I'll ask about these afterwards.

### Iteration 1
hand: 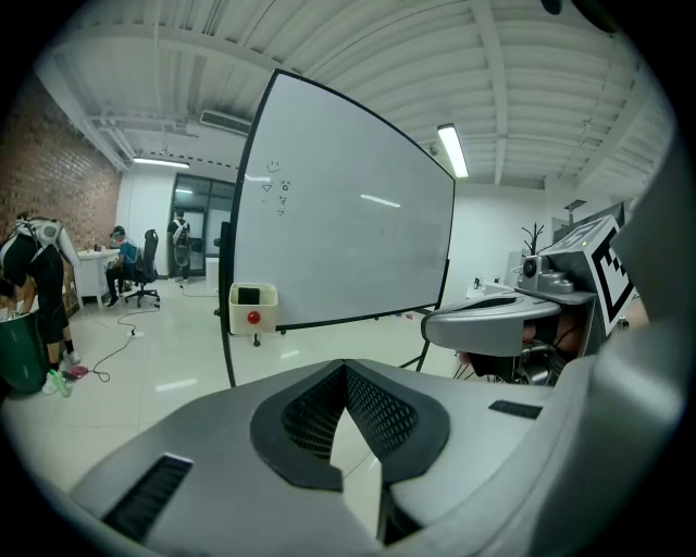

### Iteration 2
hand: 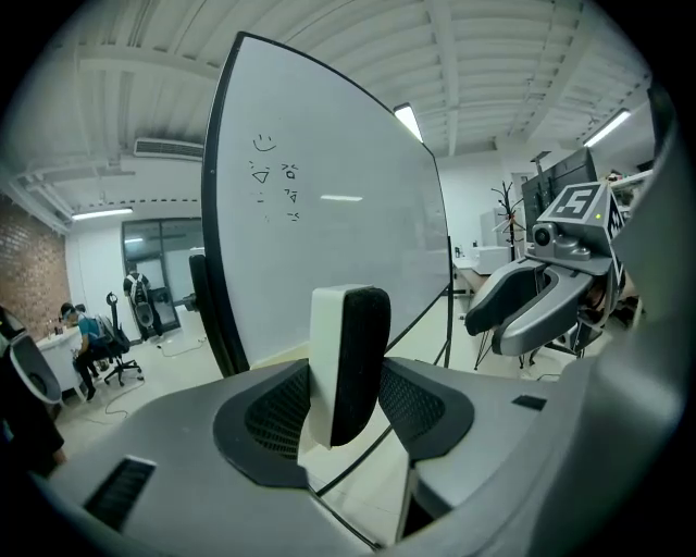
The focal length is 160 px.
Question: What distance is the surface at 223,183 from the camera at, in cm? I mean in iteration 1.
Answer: 338

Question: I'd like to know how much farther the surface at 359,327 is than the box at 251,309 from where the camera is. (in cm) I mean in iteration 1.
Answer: 202


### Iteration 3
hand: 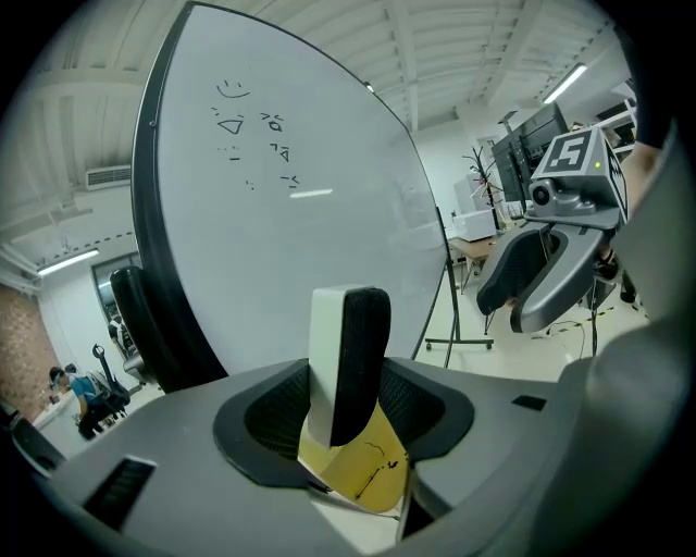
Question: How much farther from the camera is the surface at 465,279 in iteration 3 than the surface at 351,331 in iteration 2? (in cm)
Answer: 207

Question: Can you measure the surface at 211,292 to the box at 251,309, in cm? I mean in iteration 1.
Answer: 325

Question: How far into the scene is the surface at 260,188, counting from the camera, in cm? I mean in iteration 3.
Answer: 13

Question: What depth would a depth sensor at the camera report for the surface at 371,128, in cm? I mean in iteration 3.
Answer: 35

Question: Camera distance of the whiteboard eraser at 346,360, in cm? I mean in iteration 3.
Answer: 9

